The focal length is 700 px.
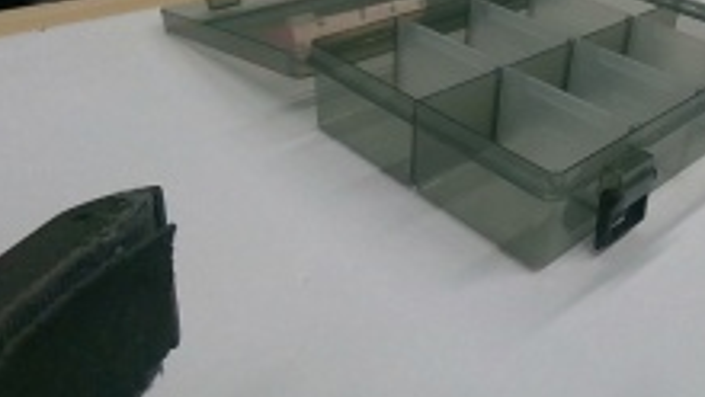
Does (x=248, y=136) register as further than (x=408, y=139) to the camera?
Yes

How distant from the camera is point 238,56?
35.3cm

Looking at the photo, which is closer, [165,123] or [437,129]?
[437,129]

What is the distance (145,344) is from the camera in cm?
7.9

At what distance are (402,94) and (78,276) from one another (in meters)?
0.19

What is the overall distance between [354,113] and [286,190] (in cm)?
4.3

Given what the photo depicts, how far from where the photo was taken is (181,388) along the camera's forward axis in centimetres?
19.9

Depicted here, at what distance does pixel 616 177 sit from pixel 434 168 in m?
0.07

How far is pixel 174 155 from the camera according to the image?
293mm

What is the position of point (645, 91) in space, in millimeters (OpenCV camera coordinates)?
(123, -45, 277)

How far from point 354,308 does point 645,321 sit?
0.307 feet

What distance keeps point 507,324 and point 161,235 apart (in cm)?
15.6

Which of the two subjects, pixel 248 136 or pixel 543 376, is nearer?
pixel 543 376

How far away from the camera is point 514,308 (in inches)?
8.68

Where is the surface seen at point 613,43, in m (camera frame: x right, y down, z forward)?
(0.127, -0.076, 0.323)

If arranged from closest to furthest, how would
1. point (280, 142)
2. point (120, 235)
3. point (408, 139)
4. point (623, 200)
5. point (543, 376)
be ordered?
point (120, 235) → point (543, 376) → point (623, 200) → point (408, 139) → point (280, 142)

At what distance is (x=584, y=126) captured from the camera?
0.25m

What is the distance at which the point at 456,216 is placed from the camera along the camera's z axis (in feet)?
0.85

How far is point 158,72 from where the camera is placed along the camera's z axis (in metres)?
0.35

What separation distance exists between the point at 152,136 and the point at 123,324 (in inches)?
9.47

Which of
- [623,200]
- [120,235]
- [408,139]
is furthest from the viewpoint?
[408,139]

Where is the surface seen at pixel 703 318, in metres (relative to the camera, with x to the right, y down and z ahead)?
(0.115, 0.040, 0.215)

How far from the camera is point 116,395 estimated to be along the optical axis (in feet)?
0.25
